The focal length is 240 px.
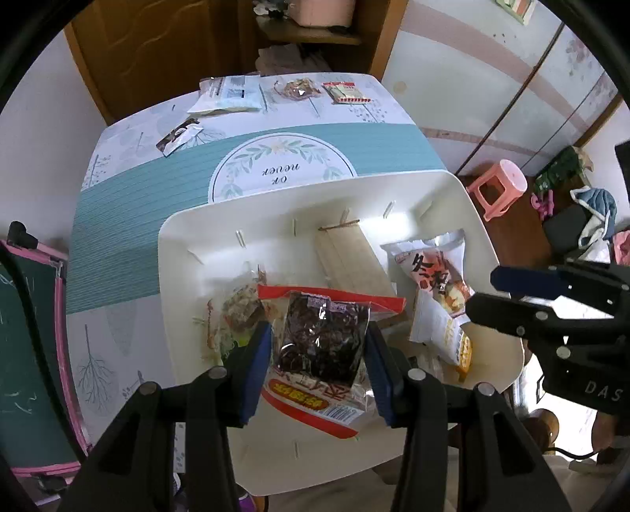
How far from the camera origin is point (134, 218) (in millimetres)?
271

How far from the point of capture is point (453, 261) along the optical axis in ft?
0.751

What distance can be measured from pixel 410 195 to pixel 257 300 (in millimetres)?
210

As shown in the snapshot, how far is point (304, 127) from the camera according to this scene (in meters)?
0.348

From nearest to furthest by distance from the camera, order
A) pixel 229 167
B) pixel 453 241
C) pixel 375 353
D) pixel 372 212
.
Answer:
pixel 375 353 < pixel 453 241 < pixel 372 212 < pixel 229 167

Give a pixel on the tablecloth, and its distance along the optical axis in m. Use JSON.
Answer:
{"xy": [130, 221], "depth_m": 0.270}

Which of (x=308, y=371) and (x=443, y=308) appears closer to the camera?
(x=308, y=371)

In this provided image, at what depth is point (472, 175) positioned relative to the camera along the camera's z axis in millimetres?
1255

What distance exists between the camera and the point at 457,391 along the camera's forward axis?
0.219 ft

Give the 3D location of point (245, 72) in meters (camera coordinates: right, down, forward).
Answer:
(-0.351, -1.006, 0.916)

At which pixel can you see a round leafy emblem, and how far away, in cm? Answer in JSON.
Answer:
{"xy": [282, 167], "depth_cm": 31.5}

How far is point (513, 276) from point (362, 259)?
157mm

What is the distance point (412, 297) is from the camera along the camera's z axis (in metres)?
0.252

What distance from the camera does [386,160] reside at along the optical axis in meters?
0.340

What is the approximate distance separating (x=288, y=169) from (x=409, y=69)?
651mm

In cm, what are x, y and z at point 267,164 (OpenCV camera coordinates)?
(-6.5, -14.3, 31.5)

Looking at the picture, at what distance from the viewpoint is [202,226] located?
211mm

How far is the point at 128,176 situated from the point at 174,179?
0.341ft

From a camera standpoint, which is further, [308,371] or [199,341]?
[199,341]
